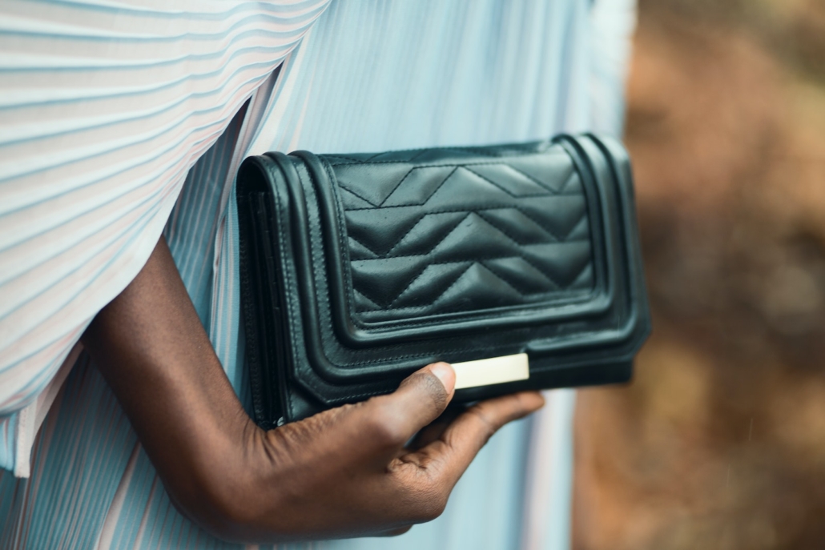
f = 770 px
> From the camera, how far is the black leather clutch bag? Use cm.
45.6cm
> Looking at this picture, how long is the black leather clutch bag? Use cm.
23.5cm
